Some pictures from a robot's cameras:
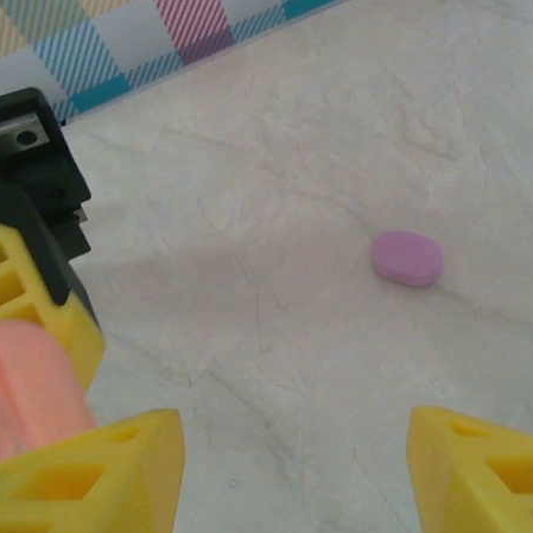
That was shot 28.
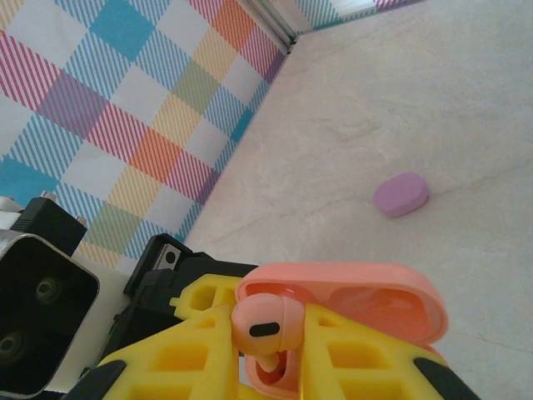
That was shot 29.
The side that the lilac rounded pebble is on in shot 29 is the right.
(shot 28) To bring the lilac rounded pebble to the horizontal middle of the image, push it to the left.
